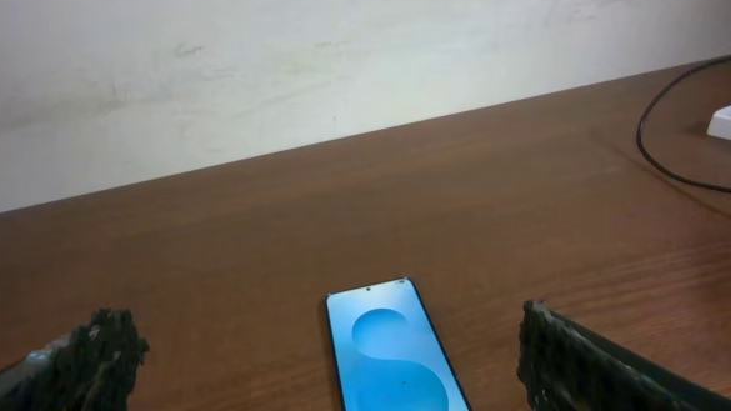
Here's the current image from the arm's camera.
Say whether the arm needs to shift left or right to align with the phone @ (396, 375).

Right.

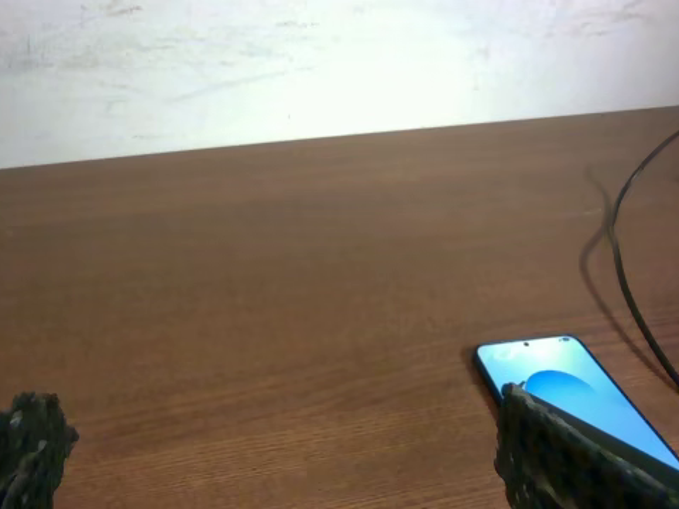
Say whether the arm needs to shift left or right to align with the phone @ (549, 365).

Right.

